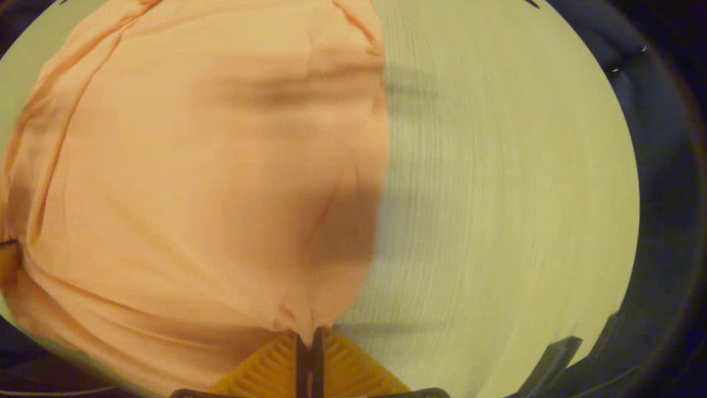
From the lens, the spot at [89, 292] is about 9.4cm away.
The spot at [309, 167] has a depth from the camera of 12.3cm.
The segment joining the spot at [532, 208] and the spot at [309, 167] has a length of 14.5cm.
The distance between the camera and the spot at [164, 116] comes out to 11.1cm.
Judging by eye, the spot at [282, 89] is 12.4cm from the camera.
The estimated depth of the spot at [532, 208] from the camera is 14.7cm.
